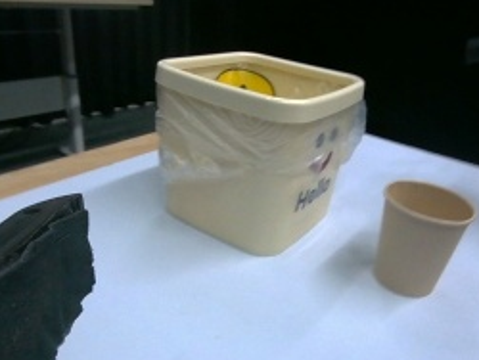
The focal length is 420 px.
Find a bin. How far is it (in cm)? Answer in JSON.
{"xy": [257, 148], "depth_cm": 34.0}
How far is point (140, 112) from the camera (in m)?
2.719
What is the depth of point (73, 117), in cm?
189.6
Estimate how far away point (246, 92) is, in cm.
32.4
